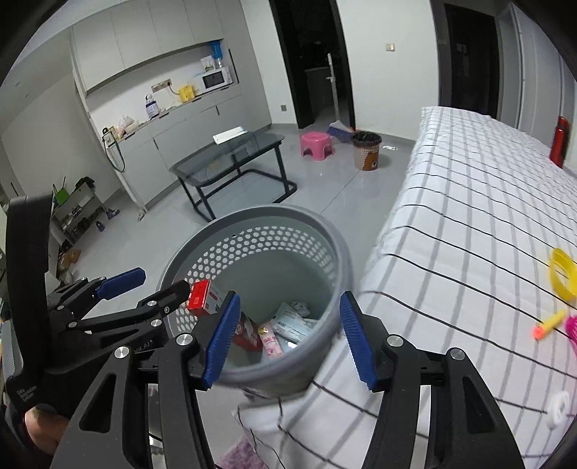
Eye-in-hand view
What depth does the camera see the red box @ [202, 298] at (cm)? Close to 31.0 centimeters.
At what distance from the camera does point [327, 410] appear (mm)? About 126 millimeters from the camera.
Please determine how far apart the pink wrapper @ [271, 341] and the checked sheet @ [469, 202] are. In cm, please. They're about 43.3 centimeters apart.
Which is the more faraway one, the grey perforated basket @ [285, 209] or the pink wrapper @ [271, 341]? Farther: the pink wrapper
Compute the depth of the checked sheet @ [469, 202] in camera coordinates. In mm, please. Roughly 233 millimeters.
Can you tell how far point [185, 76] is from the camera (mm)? 1798 millimeters or so.
